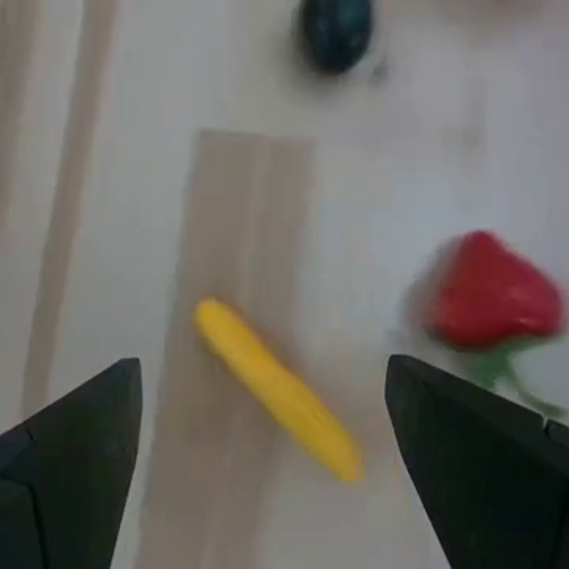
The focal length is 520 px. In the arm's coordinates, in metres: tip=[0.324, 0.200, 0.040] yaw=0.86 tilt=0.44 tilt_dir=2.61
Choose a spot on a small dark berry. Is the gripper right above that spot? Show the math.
Small dark berry: pixel (337, 32)
Going straight down, the gripper lands at: (265, 361)
Gap right in the picture ≈ 0.021 m
Gap up in the picture ≈ 0.095 m
Picture right, in the arm's axes = (cos(yaw), sin(yaw)) = (cos(0.86), sin(0.86)) = (0.652, 0.758)
Picture up, in the arm's axes = (-sin(yaw), cos(yaw)) = (-0.758, 0.652)
Move = gap right × picture right + gap up × picture up = 0.021 × (0.652, 0.758) + 0.095 × (-0.758, 0.652) = (-0.058, 0.078) m
Goal = tip + move = (0.324, 0.200) + (-0.058, 0.078) = (0.266, 0.278) m
Distance to move = √((-0.058)² + 0.078²) = 0.097 m
Lined up (within 0.02 m)? 0.097 ≥ 0.02, so no
